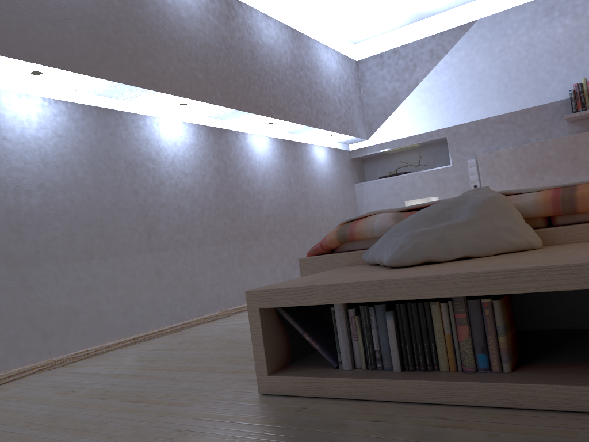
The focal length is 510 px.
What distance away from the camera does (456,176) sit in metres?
4.78

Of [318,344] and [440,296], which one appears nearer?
[440,296]

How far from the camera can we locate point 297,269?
13.8 ft

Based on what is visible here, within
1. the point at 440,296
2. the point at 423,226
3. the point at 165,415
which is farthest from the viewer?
the point at 423,226

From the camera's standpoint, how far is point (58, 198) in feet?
8.27

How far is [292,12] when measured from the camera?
14.1 feet

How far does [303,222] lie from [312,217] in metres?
0.17

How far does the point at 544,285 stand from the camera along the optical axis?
1.07 meters

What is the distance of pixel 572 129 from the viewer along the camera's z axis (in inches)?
167

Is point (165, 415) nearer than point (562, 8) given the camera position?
Yes

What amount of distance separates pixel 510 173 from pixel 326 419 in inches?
149

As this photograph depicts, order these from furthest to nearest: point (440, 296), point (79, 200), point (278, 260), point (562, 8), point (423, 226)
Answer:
point (562, 8) > point (278, 260) > point (79, 200) > point (423, 226) > point (440, 296)

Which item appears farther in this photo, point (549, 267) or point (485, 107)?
point (485, 107)

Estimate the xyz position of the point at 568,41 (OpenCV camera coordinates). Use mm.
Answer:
(2276, -1496, 4244)

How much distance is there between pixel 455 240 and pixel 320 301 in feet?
1.57

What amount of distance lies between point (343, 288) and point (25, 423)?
3.44ft

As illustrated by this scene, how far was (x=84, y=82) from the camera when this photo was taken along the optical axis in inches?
101

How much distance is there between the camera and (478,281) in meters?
1.14

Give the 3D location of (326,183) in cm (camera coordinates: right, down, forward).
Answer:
(30, -35, 484)

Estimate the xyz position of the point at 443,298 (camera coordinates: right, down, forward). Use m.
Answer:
(0.38, 0.20, 1.31)

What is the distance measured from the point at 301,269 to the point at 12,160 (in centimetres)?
143

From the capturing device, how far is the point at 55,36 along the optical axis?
2.38 meters

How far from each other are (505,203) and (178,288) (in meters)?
2.06
